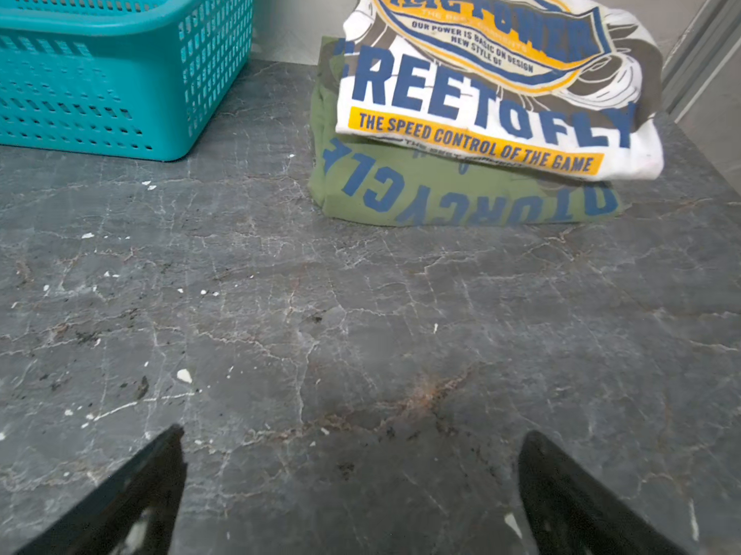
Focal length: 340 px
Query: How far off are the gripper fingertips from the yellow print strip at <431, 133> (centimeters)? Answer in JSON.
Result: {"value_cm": 16.4}
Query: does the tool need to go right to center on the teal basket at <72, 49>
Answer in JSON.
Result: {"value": false}
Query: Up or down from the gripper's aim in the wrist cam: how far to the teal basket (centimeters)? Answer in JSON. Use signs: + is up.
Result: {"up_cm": 9.7}
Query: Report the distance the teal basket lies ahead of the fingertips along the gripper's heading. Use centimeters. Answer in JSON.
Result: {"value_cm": 15.7}
